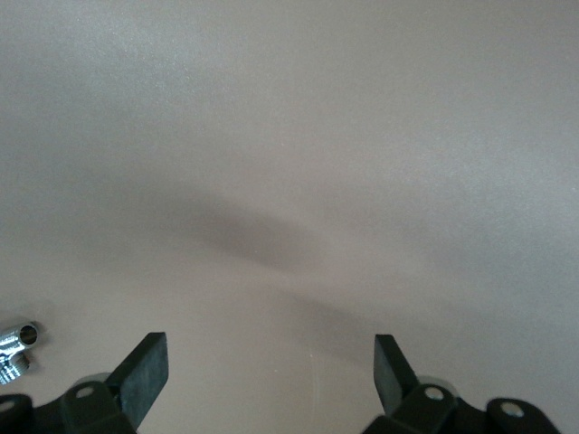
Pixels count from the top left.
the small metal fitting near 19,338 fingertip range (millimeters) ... 207
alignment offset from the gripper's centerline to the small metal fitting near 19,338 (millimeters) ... left 187, then down 30
